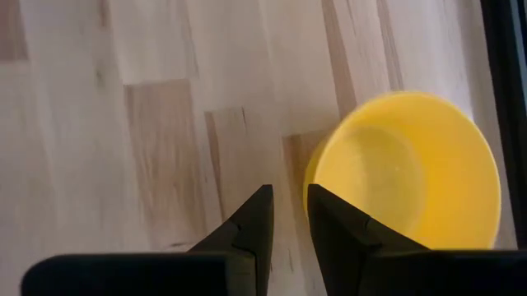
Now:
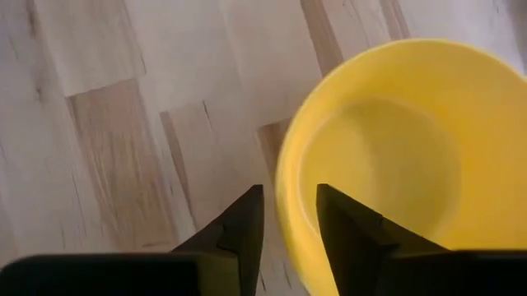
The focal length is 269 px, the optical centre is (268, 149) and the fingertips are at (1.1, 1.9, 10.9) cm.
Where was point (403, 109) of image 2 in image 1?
[393, 139]
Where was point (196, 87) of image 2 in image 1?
[237, 95]
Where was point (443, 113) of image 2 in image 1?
[421, 146]
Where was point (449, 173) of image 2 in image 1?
[419, 191]
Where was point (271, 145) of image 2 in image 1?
[292, 152]
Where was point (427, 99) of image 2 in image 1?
[412, 134]
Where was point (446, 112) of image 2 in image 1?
[424, 145]
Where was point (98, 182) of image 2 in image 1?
[142, 165]
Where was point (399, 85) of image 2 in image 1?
[396, 121]
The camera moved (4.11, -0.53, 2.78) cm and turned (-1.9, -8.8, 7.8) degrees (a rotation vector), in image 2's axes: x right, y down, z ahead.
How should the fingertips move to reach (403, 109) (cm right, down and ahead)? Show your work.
In image 1: (393, 139)
Lens distortion: small
Without the rotation = (393, 139) rotated by (1.9, 8.8, -7.8) degrees = (444, 107)
Disparity in x = 444 - 403 = 41 px
Pixels from centre = 444 - 268 = 176 px
Depth = (focal length · move right - pixels from centre · move ahead) / disparity = (269 · 4.11 - 176 · 2.78) / 41 = (1105.59 - 489.28) / 41 = 616.31 / 41 = 15.0 cm
Right of the camera = (x - centre x) · depth / focal length = (403 - 268) · 15.0 / 269 = 7.5 cm
Down from the camera = (y - centre y) · depth / focal length = (109 - 149) · 15.0 / 269 = -2.2 cm
From the fingertips = (right, down, depth) - fingertips = (7.5, -2.2, 15.0) - (1.1, 1.9, 10.9) = (6.4, -4.1, 4.1) cm
Would the fingertips close on that exact spot? no
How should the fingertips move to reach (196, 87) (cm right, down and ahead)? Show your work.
In image 1: (237, 95)
Lens distortion: small
Without the rotation = (237, 95) rotated by (1.9, 8.8, -7.8) degrees = (271, 88)
Disparity in x = 271 - 196 = 75 px
Pixels from centre = 271 - 268 = 3 px
Depth = (focal length · move right - pixels from centre · move ahead) / disparity = (269 · 4.11 - 3 · 2.78) / 75 = (1105.59 - 8.34) / 75 = 1097.25 / 75 = 14.6 cm
Right of the camera = (x - centre x) · depth / focal length = (196 - 268) · 14.6 / 269 = -3.9 cm
Down from the camera = (y - centre y) · depth / focal length = (87 - 149) · 14.6 / 269 = -3.4 cm
From the fingertips = (right, down, depth) - fingertips = (-3.9, -3.4, 14.6) - (1.1, 1.9, 10.9) = (-5.0, -5.3, 3.7) cm
Would the fingertips close on that exact spot? no
